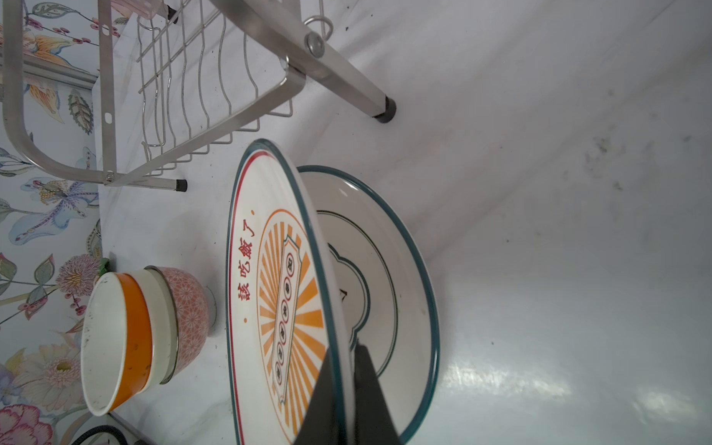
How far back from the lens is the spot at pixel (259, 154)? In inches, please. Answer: Estimated at 5.9 inches.
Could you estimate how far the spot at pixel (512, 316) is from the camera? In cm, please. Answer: Looks like 14.5 centimetres.
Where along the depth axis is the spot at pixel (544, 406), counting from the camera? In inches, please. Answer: Depth: 5.5 inches.
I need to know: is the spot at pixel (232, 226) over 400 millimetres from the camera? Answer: No.
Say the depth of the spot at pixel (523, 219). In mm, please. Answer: Approximately 139 millimetres.
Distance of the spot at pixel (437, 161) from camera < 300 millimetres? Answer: Yes.
